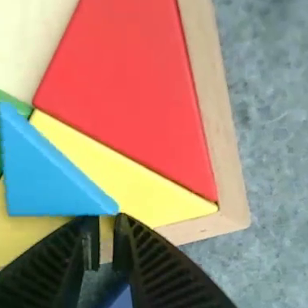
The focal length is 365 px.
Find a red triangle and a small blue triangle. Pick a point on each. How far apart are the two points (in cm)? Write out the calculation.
Red triangle: pixel (126, 81), depth ≈ 10.9 cm
Small blue triangle: pixel (36, 174), depth ≈ 11.0 cm
Offset across the image ≈ 3.9 cm
Depth offset = 11.0 - 10.9 = 0.1 cm
Distance = √(offset across the image² + depth offset²) = √(3.9² + 0.1²) = 3.9 cm
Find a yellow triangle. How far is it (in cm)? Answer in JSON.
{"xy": [147, 191], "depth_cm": 12.1}
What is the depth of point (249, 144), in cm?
12.7
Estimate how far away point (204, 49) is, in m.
0.108
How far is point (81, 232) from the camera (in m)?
0.109
